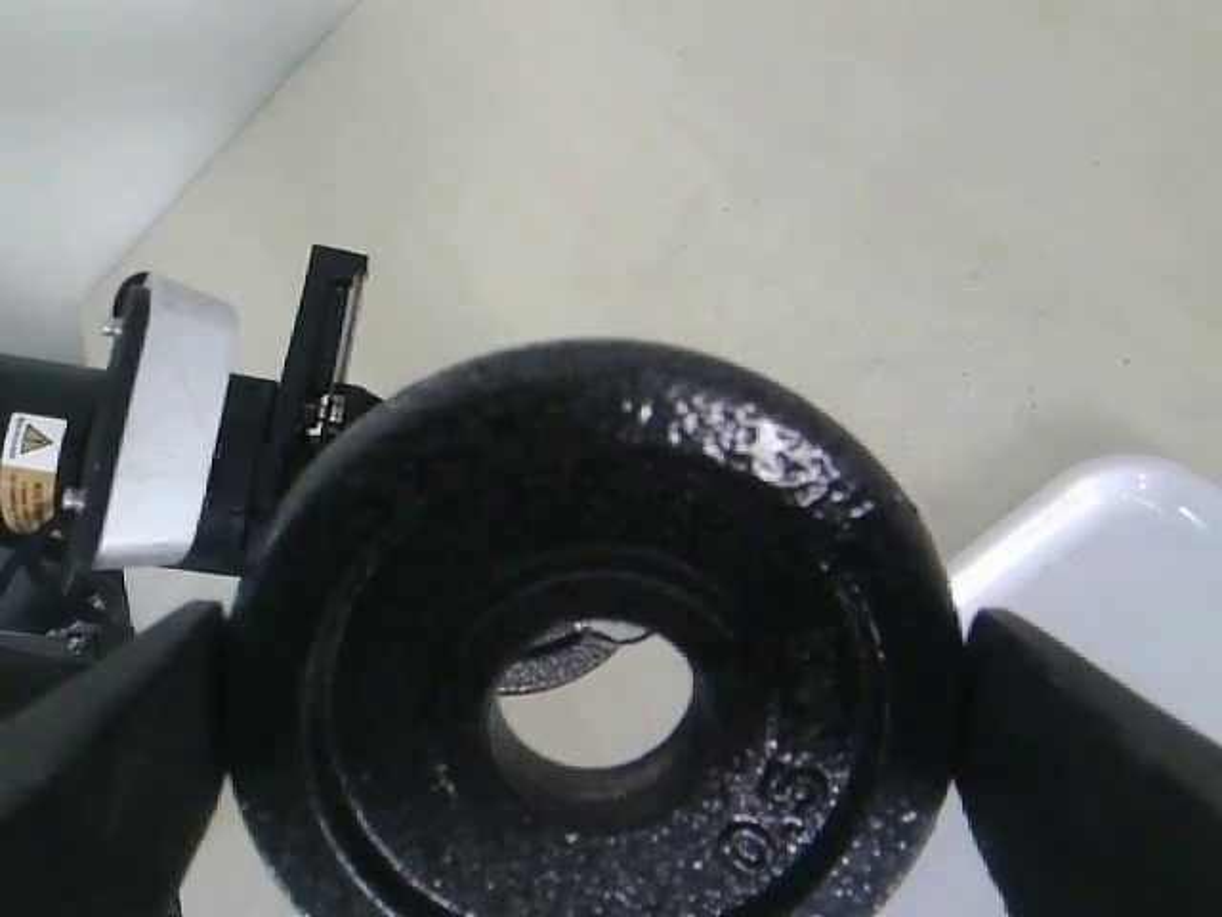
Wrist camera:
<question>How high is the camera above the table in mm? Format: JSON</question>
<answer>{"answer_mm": 351}</answer>
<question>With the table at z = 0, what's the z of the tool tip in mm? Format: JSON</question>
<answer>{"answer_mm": 250}</answer>
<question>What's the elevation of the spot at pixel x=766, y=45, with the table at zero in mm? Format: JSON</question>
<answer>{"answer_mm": 0}</answer>
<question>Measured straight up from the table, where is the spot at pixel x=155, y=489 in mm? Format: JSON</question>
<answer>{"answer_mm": 237}</answer>
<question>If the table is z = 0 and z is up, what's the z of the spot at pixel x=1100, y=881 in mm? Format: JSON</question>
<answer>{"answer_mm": 255}</answer>
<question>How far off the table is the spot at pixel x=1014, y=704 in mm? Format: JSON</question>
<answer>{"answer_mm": 250}</answer>
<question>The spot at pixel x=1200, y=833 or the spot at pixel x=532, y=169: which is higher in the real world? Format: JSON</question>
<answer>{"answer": "spot at pixel x=1200, y=833"}</answer>
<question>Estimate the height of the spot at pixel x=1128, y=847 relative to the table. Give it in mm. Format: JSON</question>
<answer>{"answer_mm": 259}</answer>
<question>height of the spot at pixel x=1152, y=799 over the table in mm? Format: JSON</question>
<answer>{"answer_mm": 263}</answer>
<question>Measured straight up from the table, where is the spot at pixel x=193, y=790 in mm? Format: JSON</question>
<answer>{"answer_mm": 291}</answer>
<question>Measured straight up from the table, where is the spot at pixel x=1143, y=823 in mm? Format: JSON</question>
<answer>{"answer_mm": 261}</answer>
